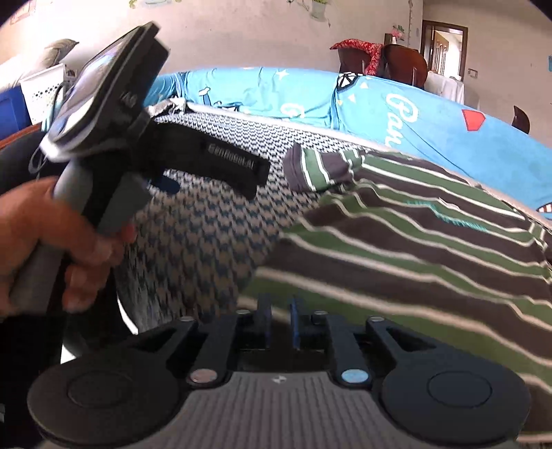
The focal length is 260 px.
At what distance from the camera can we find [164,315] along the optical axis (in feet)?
0.654

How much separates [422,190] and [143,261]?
1.332 feet

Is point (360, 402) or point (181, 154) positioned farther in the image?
point (181, 154)

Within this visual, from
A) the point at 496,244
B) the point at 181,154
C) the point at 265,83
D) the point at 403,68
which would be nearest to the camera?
the point at 181,154

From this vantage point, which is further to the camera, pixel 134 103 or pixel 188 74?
pixel 188 74

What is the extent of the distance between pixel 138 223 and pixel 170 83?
2.878ft

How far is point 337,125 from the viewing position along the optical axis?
1.941 ft

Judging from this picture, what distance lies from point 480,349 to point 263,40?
190.0cm

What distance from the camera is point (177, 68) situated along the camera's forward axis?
118.7cm

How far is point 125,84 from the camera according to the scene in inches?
4.01

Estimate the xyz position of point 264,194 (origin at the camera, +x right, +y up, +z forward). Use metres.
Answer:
(-0.019, 0.061, 0.343)

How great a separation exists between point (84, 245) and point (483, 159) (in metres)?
0.654

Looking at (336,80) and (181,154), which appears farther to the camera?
(336,80)

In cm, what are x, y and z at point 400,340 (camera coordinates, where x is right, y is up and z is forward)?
(4.1, -3.3, 7.4)

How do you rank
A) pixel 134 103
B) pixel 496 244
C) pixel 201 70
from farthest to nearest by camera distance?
pixel 201 70, pixel 496 244, pixel 134 103

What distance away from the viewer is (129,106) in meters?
0.111

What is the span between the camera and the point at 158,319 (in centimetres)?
19.9

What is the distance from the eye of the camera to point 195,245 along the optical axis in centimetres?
25.5

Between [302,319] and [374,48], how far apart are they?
185.0cm

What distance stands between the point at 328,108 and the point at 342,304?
1.852 feet

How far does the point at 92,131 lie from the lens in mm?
96

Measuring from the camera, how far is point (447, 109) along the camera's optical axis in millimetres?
431

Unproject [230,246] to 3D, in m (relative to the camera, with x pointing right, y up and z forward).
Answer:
(-0.048, -0.007, 0.253)
